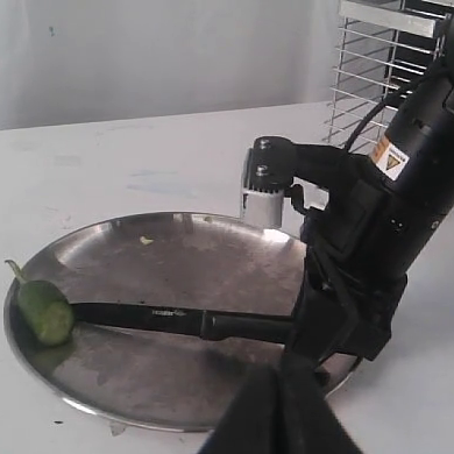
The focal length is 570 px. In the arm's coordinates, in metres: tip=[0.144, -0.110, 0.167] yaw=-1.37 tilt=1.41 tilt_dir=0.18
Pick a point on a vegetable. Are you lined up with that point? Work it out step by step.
Vegetable: pixel (43, 312)
Spot straight below the gripper: below the picture
Gap right in the picture ≈ -0.131 m
Gap up in the picture ≈ 0.230 m
Picture right, in the arm's axes = (cos(yaw), sin(yaw)) = (cos(-1.37), sin(-1.37)) = (0.199, -0.980)
Picture up, in the arm's axes = (-sin(yaw), cos(yaw)) = (0.980, 0.199)
Move = gap right × picture right + gap up × picture up = -0.131 × (0.199, -0.980) + 0.230 × (0.980, 0.199) = (0.199, 0.174) m
Goal = tip + move = (0.144, -0.110) + (0.199, 0.174) = (0.343, 0.064) m
Distance to move = √(0.199² + 0.174²) = 0.264 m
Lined up (within 0.02 m)? 0.264 ≥ 0.02, so no
